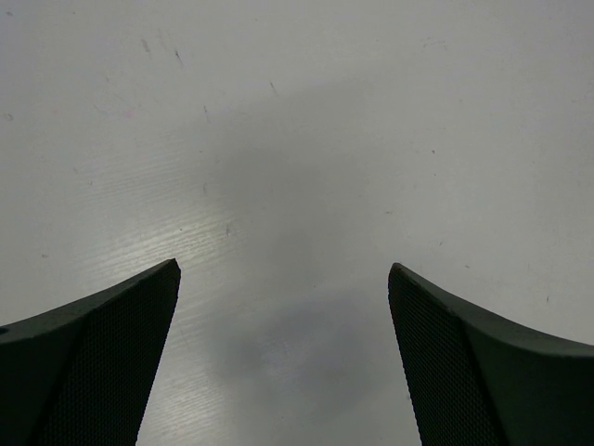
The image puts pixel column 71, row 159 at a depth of 29 centimeters.
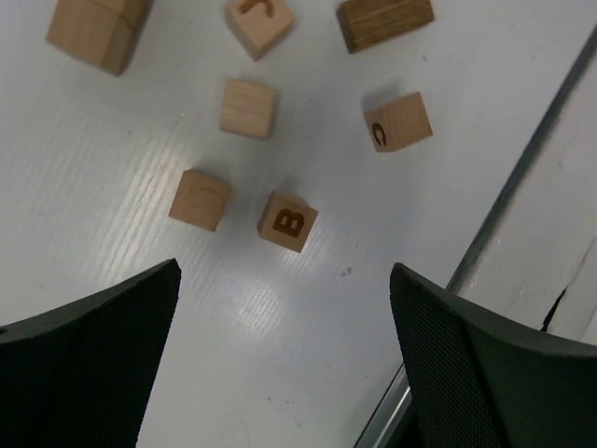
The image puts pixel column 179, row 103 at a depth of 24 centimeters.
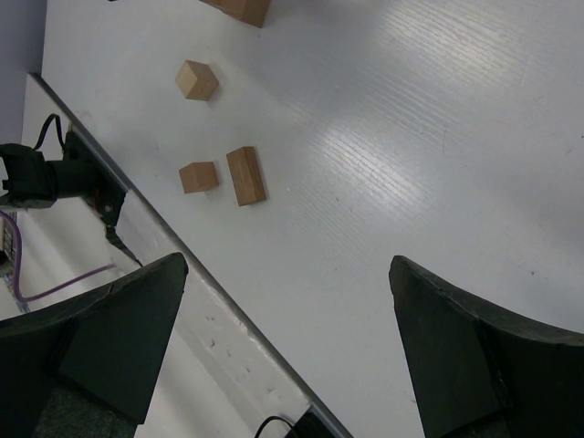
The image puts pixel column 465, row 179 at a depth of 26 centimeters.
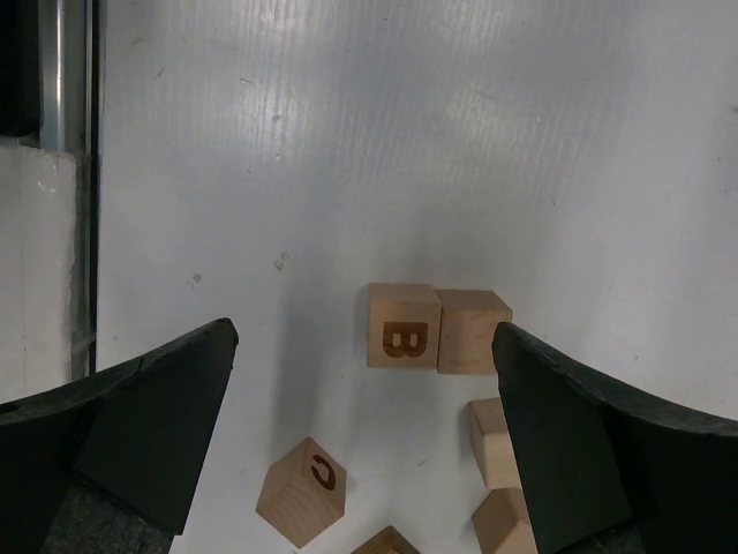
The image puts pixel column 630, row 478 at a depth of 7 centimeters.
